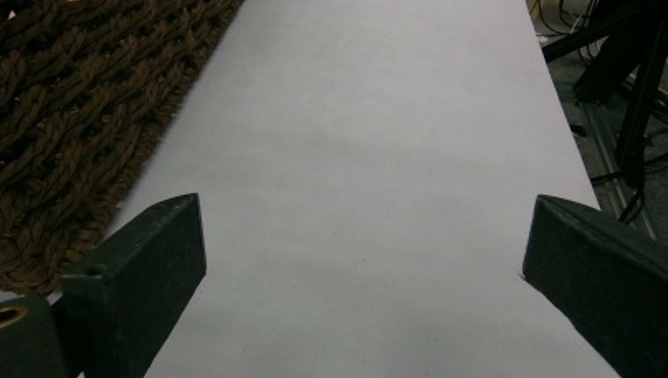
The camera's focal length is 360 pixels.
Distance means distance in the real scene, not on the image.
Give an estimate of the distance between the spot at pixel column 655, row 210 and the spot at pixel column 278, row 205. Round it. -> 51 in
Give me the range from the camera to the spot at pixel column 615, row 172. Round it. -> It's about 41 in away.
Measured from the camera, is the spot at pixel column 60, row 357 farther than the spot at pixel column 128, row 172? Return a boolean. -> false
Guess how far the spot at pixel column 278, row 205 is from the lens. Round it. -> The camera is 7 in from the spot at pixel column 278, row 205.
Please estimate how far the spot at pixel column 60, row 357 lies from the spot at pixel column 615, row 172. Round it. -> ~52 in
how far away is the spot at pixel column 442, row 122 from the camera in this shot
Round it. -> Around 8 in.
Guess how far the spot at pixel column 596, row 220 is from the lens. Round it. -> Approximately 3 in.
